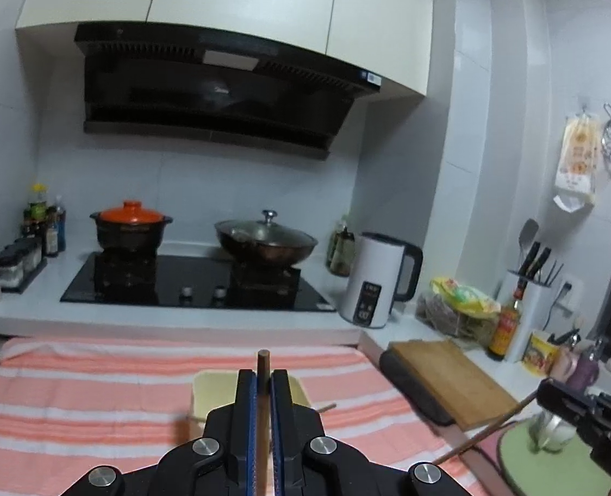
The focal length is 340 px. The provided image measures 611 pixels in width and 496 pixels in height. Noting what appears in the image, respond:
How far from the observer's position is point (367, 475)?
6.2 cm

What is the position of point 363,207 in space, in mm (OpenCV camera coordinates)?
(234, -167, 1339)

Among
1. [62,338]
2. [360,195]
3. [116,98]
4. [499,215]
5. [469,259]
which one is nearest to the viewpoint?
[62,338]

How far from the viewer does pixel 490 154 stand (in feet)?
3.24

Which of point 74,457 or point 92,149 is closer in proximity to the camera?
point 74,457

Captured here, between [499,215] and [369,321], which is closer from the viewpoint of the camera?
[369,321]

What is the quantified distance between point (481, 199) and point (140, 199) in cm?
119.2

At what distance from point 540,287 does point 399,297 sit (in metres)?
0.44

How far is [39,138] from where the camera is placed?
87.6 cm

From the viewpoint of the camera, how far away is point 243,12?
73.5 cm

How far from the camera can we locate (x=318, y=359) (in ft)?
2.53

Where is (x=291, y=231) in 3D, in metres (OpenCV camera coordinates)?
(-0.043, -0.054, 1.068)

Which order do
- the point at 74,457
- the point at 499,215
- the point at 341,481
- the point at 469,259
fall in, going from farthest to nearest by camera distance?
the point at 469,259 > the point at 499,215 > the point at 74,457 > the point at 341,481

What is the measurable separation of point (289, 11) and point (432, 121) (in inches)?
21.71

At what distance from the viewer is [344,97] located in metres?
1.08

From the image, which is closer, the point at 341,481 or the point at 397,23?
the point at 341,481

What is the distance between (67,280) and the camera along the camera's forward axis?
75.9 cm

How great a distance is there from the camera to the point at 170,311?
0.74 m

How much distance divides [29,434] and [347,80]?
112.6 centimetres

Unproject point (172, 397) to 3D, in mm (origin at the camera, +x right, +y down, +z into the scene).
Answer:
(-237, 266, 525)

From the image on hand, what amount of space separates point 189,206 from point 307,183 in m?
0.47

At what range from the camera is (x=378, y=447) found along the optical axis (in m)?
0.51

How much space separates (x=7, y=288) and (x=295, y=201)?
1.06m
